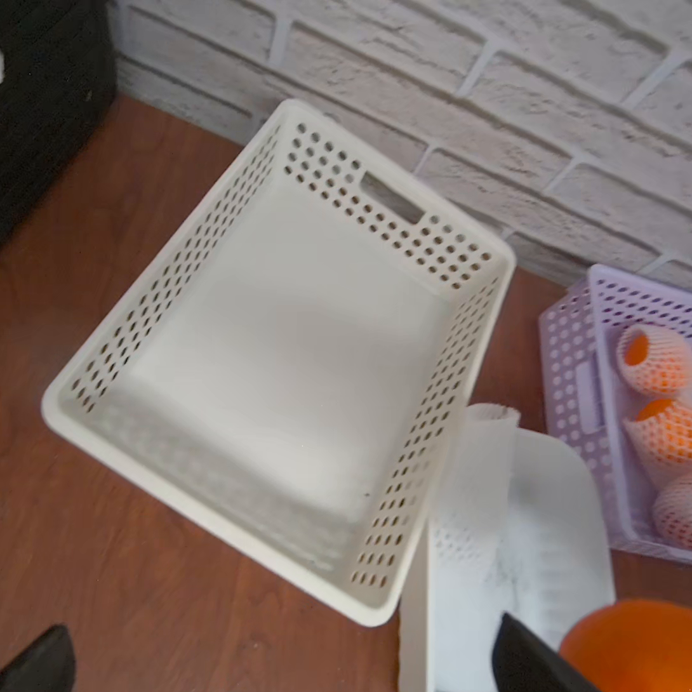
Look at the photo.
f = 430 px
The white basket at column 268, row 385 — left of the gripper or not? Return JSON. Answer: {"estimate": true}
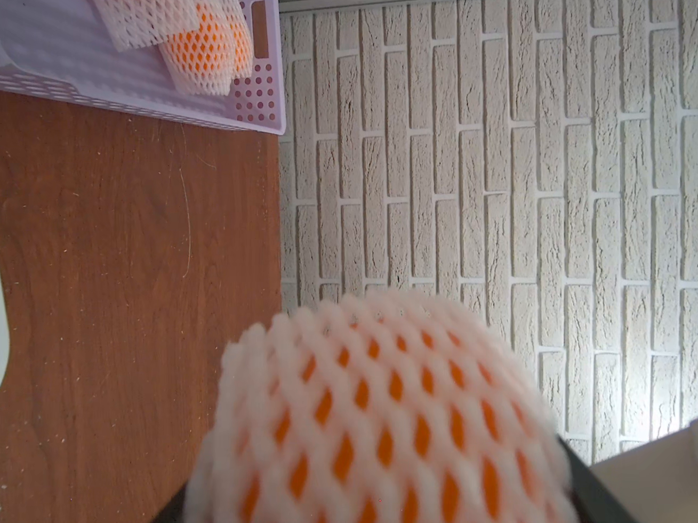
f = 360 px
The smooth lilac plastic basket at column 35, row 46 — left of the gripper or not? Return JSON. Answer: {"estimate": true}
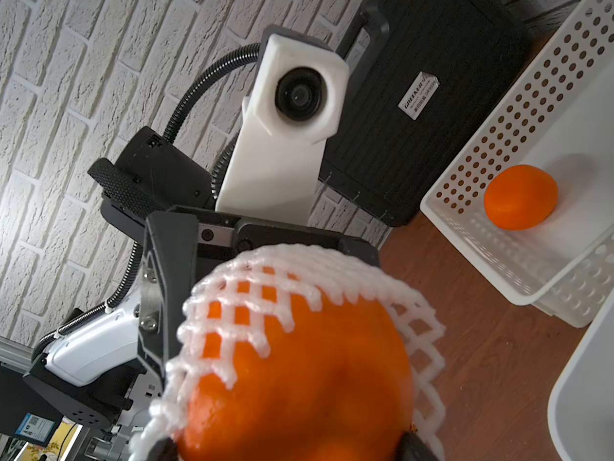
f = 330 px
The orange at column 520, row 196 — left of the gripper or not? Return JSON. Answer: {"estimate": false}
